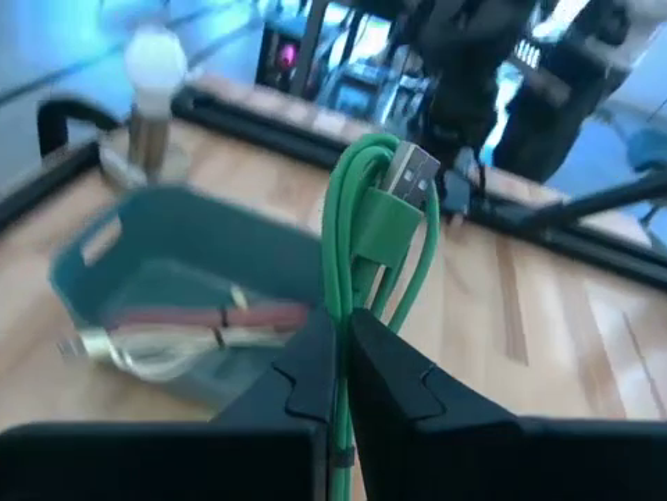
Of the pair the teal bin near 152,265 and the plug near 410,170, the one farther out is the teal bin.
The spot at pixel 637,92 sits 168 inches from the camera.
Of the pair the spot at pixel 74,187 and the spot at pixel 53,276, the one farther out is the spot at pixel 74,187.
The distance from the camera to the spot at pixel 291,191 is 22 inches.
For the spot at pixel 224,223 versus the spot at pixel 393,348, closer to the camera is the spot at pixel 393,348.
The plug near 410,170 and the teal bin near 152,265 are 13 inches apart.
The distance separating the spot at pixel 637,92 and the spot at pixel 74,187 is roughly 198 inches.
